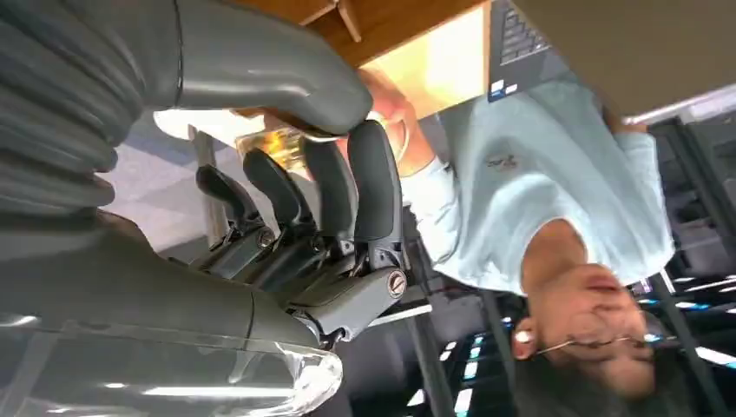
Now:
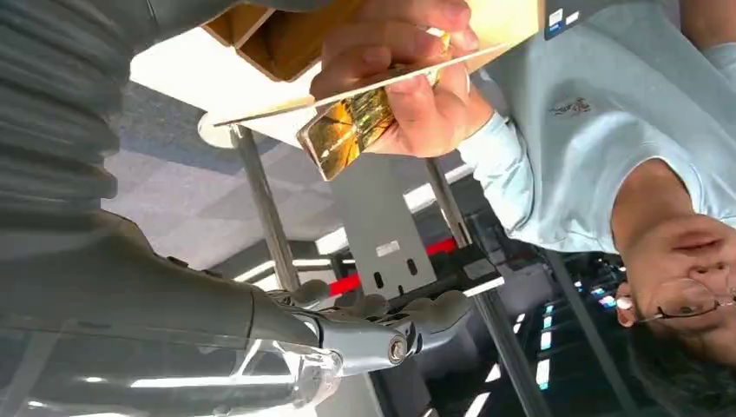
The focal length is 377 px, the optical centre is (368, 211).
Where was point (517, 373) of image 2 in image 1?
[438, 400]
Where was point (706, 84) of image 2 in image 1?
[612, 162]
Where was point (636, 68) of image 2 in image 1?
[561, 137]
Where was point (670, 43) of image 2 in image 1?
[590, 122]
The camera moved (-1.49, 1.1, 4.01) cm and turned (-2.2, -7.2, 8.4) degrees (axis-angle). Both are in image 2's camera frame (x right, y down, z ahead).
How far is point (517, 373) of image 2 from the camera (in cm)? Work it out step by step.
Same point in image 1: (438, 400)
Lens distortion: small
Without the rotation = (438, 400) rotated by (2.2, 7.2, -8.4) degrees = (513, 373)
Disparity in x = 513 - 517 = -4 px, too small to triangulate
Estimated depth ≈ 308.9 cm
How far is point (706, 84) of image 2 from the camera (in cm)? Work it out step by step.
Same point in image 1: (612, 162)
Lens distortion: small
Without the rotation = (612, 162) rotated by (2.2, 7.2, -8.4) degrees = (675, 99)
Disparity in x = 675 - 706 = -31 px
Pixels from centre = 675 - 368 = 307 px
Depth = (focal length · move right - pixels from centre · move ahead) / disparity = (377 · (-1.49) - 307 · 4.01) / (-31) = (-561.73 - 1231.07) / (-31) = -1792.8 / (-31) = 57.8 cm
